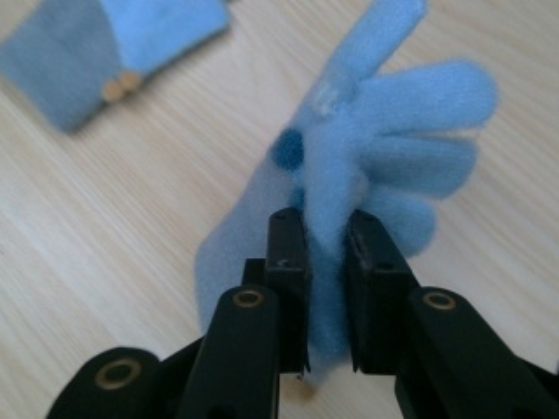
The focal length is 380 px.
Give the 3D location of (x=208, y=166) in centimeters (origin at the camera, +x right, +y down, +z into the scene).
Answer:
(-3.5, -2.1, 18.8)

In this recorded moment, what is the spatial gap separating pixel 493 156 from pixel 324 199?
0.497 feet

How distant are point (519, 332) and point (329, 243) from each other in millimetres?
145

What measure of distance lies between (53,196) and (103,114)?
0.156 feet

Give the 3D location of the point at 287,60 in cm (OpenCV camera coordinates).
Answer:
(0.4, -8.0, 20.3)

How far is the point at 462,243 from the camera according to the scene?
18.3 cm

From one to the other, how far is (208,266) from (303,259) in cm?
11.4

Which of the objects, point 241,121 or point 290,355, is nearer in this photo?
point 290,355

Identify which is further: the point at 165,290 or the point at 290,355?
the point at 165,290

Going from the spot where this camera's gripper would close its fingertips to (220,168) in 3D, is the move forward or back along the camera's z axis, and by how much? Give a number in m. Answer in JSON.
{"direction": "forward", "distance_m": 0.076}

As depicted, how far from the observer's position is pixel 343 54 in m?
0.091

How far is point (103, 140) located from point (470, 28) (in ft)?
0.680

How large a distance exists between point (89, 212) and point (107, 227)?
12 mm

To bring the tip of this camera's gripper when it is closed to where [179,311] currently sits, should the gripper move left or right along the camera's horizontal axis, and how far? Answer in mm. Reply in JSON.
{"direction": "left", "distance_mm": 55}

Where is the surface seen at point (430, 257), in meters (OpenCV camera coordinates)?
(0.072, 0.023, 0.181)

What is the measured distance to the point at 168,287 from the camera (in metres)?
0.175

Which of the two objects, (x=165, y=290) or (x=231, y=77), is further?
(x=231, y=77)

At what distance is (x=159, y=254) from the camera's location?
17.8cm

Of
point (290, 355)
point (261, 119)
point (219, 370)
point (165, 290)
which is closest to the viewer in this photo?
point (219, 370)

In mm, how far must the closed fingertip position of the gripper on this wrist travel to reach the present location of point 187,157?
100

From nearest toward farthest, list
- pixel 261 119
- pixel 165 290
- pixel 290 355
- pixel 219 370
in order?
pixel 219 370, pixel 290 355, pixel 165 290, pixel 261 119

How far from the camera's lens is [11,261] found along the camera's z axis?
6.89 inches

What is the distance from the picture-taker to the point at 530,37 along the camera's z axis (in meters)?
0.211

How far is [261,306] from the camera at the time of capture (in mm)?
61

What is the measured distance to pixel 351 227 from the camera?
81mm

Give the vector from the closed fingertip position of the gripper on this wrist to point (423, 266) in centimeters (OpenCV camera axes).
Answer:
(5.9, 2.1, 6.8)

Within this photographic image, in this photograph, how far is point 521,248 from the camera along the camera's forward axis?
18.4 cm
